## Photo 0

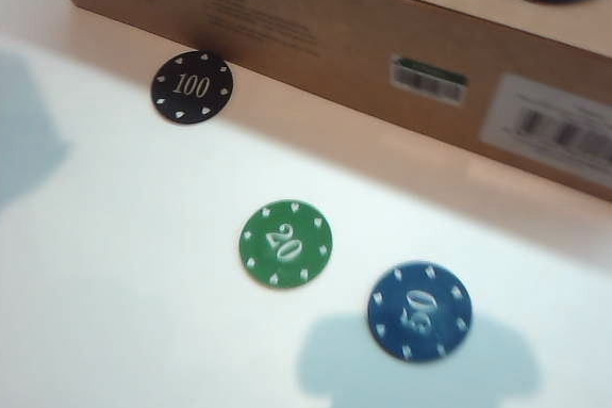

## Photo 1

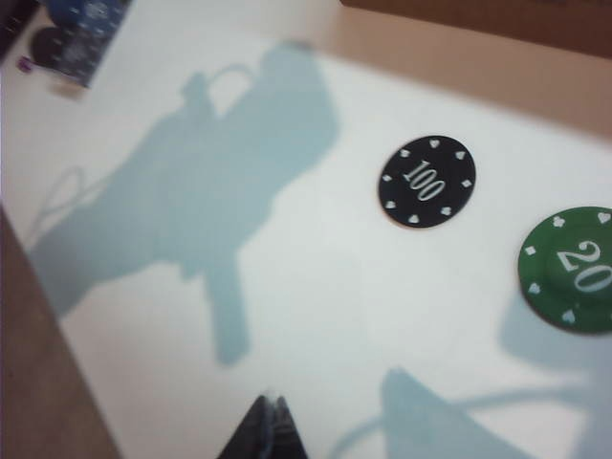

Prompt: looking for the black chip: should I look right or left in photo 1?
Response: right

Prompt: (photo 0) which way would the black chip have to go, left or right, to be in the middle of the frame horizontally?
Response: right

